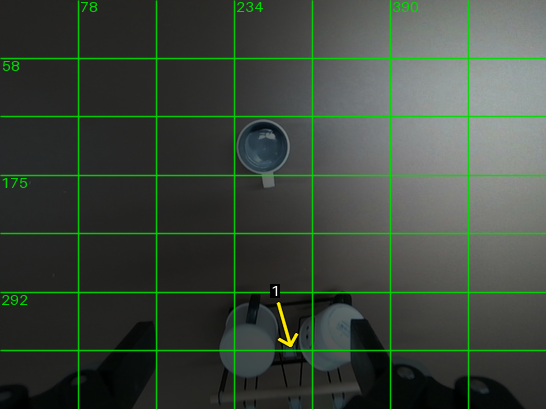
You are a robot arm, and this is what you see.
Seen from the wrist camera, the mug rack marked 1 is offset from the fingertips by 3.8 cm right.
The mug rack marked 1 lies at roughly 51.0 cm from the camera.
